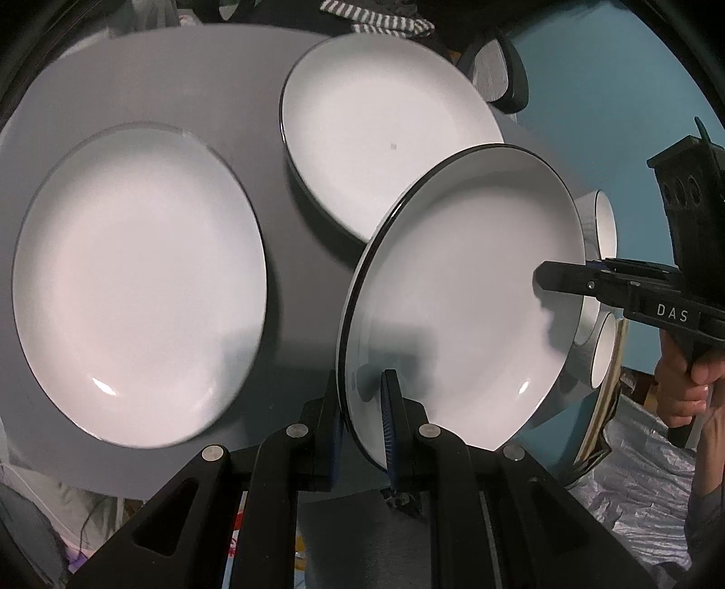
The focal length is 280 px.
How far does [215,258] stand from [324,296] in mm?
70

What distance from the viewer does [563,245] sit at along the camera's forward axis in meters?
0.136

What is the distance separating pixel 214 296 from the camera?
0.136m

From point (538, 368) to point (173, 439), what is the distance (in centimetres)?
23.2

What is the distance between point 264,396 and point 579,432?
2.555 feet

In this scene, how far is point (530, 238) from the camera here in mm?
135

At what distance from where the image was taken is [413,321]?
4.66 inches

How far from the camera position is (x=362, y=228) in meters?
0.144

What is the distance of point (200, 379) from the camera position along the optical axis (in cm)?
13.5

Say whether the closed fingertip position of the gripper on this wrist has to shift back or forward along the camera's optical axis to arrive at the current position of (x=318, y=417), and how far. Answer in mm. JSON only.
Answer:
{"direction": "back", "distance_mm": 49}

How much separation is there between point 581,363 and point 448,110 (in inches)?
13.32

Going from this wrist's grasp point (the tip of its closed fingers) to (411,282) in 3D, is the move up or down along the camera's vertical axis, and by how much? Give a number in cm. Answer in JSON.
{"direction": "up", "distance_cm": 4.4}

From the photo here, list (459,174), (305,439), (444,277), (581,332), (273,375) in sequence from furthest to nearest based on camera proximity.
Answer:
(581,332) > (273,375) > (444,277) > (459,174) > (305,439)

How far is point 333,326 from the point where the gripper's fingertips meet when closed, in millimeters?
53

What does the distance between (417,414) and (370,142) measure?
0.158m

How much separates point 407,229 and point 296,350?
0.347 ft

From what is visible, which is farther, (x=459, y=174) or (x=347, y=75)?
(x=347, y=75)

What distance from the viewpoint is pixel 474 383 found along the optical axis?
150 mm

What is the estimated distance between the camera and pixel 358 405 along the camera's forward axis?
10.4 centimetres

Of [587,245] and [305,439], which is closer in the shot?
[305,439]

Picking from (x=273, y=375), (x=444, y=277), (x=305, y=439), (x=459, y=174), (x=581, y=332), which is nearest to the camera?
(x=305, y=439)

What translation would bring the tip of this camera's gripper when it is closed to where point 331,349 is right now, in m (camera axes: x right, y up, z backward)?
(-0.019, 0.007, -0.047)

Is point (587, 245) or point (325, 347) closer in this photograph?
point (325, 347)

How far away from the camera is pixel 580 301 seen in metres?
0.147

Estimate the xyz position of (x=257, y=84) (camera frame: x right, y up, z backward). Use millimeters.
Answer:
(-70, 148, -133)

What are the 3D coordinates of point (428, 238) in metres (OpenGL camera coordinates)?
(0.027, 0.027, -0.109)

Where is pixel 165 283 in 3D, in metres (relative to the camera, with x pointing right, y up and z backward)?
(-0.108, 0.012, -0.125)
